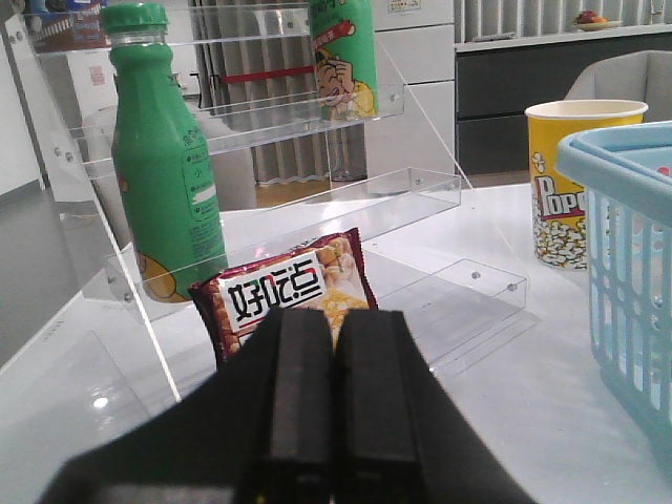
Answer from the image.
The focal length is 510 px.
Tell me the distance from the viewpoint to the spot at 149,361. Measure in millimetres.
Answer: About 500 mm.
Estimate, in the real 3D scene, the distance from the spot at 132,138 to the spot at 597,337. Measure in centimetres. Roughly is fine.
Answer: About 37 cm.
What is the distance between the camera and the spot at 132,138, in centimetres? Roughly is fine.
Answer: About 35 cm.
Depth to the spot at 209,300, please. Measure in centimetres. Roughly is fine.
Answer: About 35 cm.
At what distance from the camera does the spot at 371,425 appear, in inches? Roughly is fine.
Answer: About 3 in.
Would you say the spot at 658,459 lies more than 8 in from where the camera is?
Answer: Yep.
